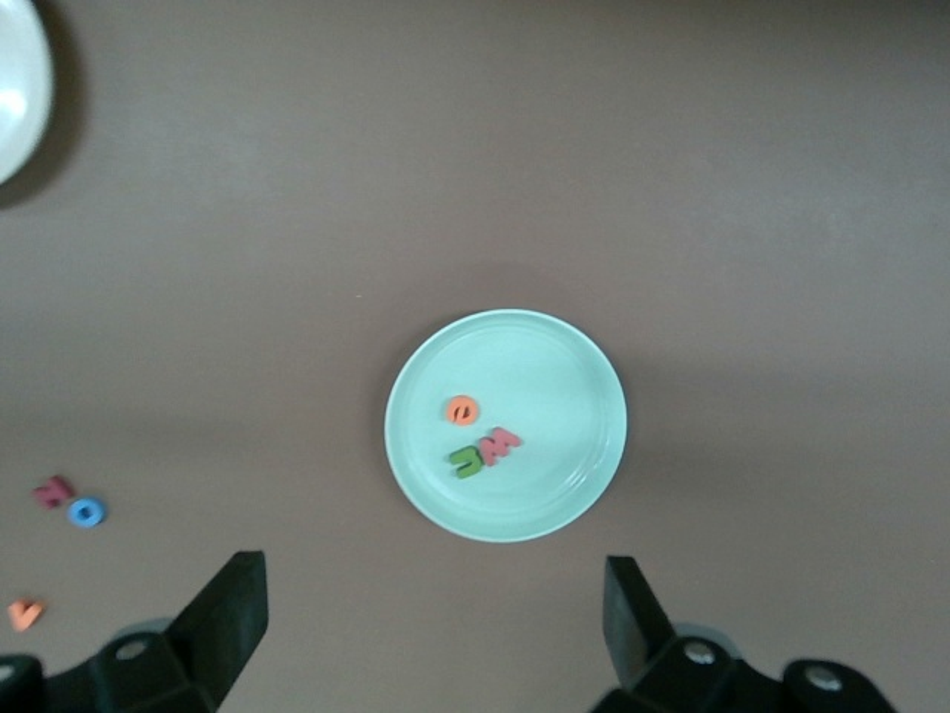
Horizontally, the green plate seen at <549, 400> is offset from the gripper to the right.
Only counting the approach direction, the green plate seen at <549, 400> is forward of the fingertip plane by 32 centimeters.
